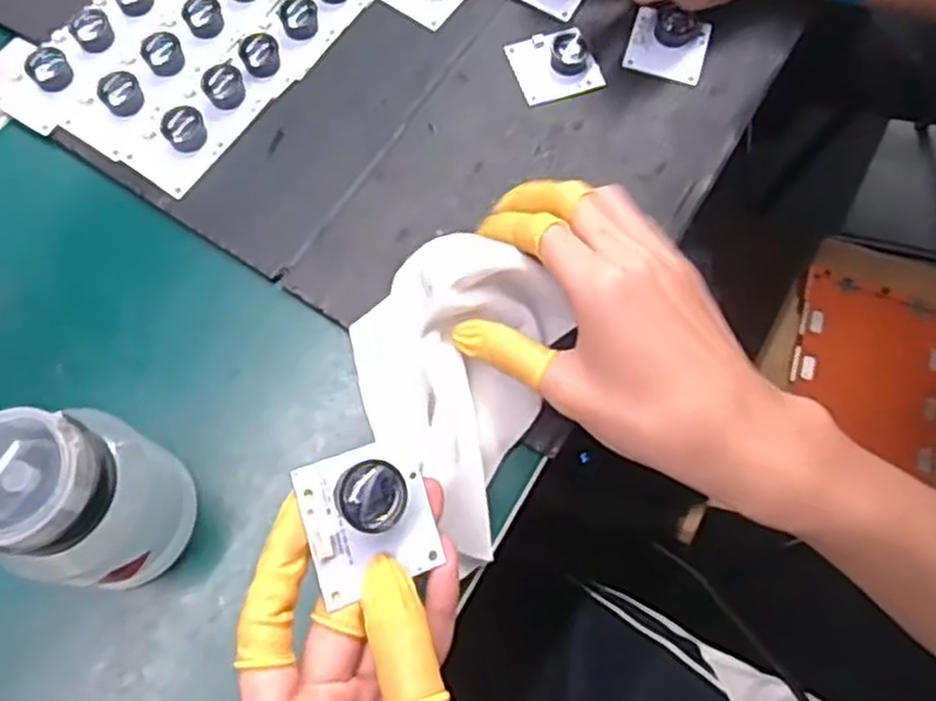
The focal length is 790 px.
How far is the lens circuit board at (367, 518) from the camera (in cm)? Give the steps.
Edge pixels: (311, 464), (356, 604)
Real size ≈ 5.0 cm
Size in the image = sqrt((356 - 311)^2 + (604 - 464)^2) = 147 px
Distance from the camera = focal length * real size / size in the image = 790 * 5.0 / 147 = 26.9 cm
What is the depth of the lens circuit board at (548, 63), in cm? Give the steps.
Edge pixels: (516, 80), (591, 54)
Real size ≈ 4.7 cm
Size in the image = sqrt((591 - 516)^2 + (80 - 54)^2) = 79 px
Distance from the camera = focal length * real size / size in the image = 790 * 4.7 / 79 = 47.0 cm
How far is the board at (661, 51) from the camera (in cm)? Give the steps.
Edge pixels: (630, 33), (706, 53)
Real size ≈ 4.6 cm
Size in the image = sqrt((706 - 630)^2 + (53 - 33)^2) = 79 px
Distance from the camera = focal length * real size / size in the image = 790 * 4.6 / 79 = 46.0 cm
